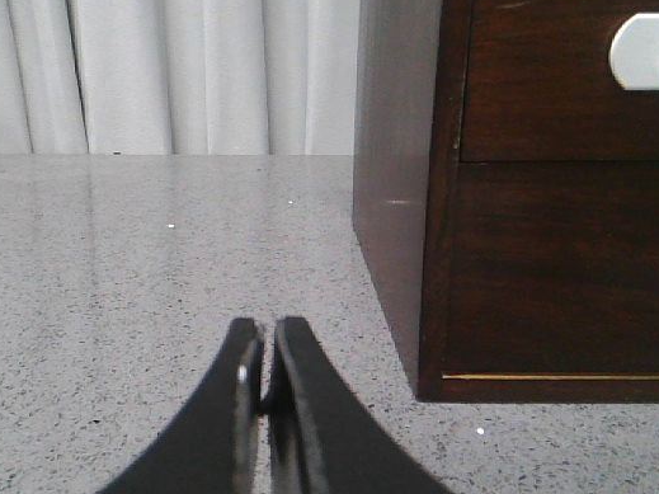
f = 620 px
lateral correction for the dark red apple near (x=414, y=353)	not in frame
drawer pixel	(x=547, y=57)
